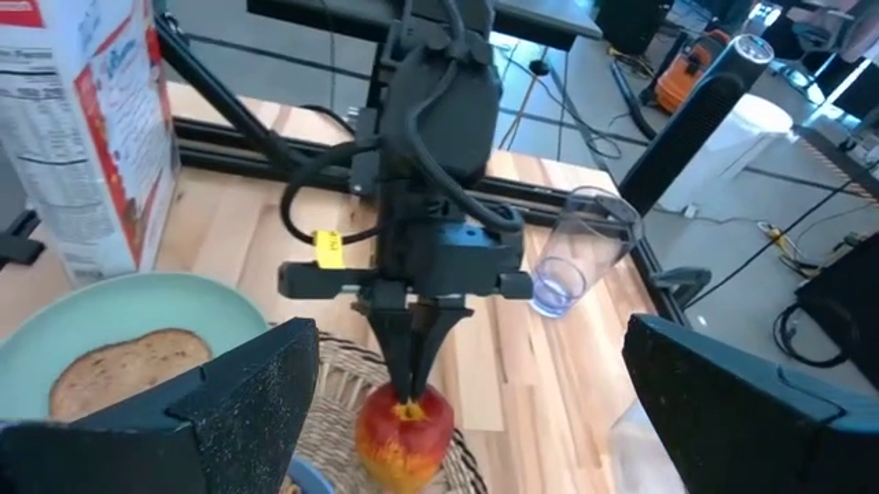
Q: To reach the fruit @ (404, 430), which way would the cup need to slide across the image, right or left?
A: Left.
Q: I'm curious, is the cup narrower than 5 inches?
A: Yes.
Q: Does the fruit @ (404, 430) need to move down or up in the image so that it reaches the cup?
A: Up.
